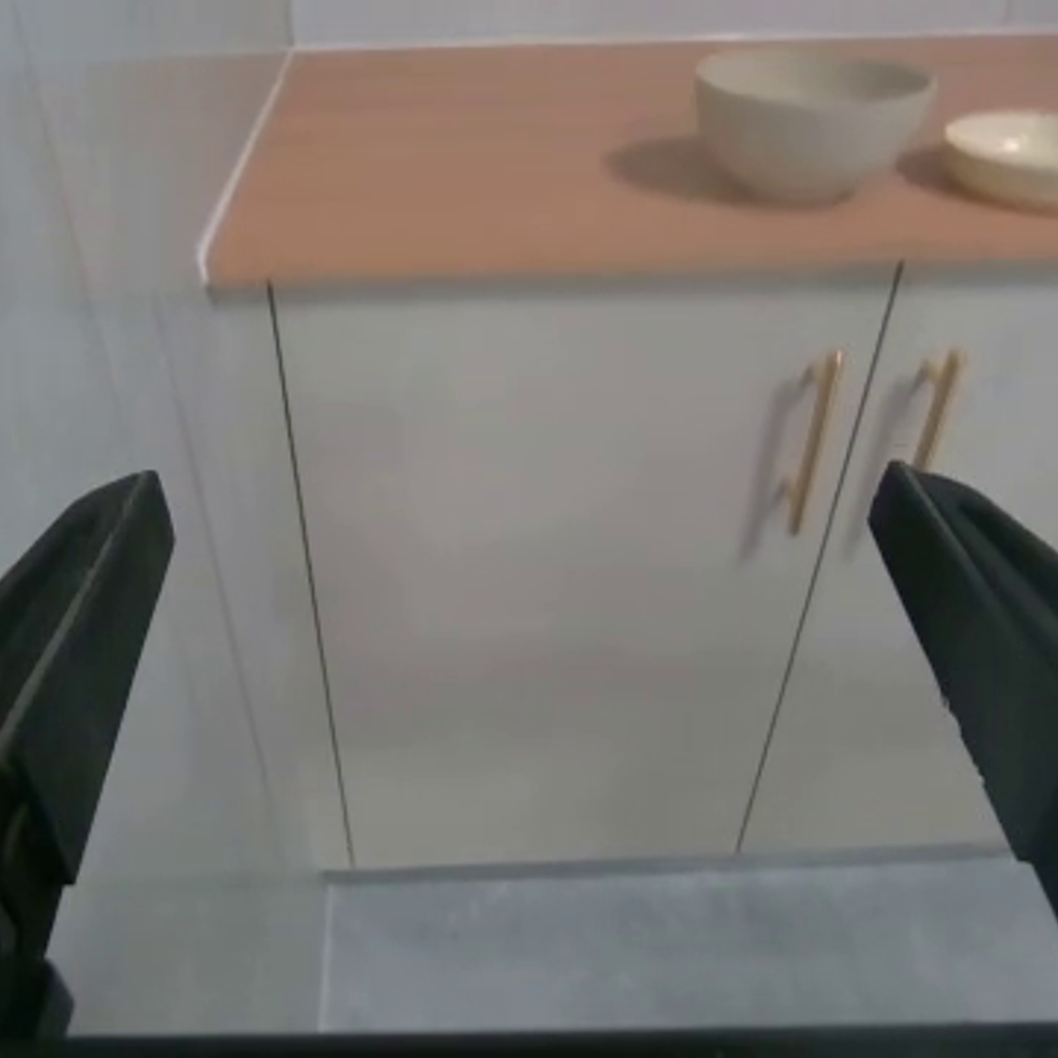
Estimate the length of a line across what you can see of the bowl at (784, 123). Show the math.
True size ≈ 12.1 cm
Edges: (697, 108), (903, 144)
Size in pixels = √((903 - 697)² + (144 - 108)²) = 209 px
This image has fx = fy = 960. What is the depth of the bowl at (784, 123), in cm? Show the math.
Distance from the camera = focal length · true size / size in pixels = 960 · 12.1 / 209 = 55.6 cm
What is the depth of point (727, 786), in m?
0.895
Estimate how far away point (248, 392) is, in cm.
59.6
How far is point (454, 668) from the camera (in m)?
0.769
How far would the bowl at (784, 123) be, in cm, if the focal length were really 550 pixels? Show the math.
Distance from the camera = focal length · true size / size in pixels = 550 · 12.1 / 209 = 31.8 cm
